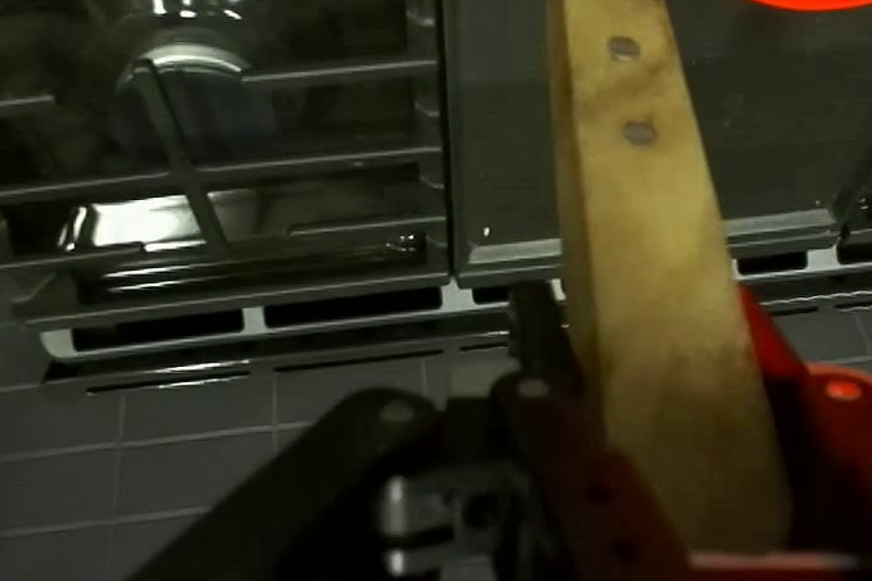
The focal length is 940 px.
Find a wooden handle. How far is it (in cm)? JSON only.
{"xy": [646, 214], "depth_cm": 16.5}
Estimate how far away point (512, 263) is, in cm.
55.1
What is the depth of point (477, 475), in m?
0.12
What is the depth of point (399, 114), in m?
0.44
